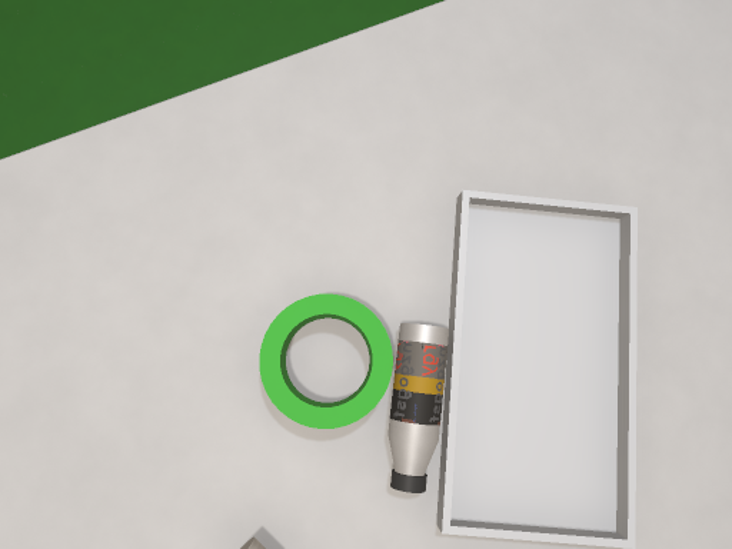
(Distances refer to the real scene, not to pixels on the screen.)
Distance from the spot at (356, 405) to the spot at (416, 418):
51 millimetres
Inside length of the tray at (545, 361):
285 millimetres
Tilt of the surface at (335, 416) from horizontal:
0 degrees
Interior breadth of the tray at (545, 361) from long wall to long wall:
151 millimetres
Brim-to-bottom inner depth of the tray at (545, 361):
19 millimetres
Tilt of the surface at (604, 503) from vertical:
90 degrees
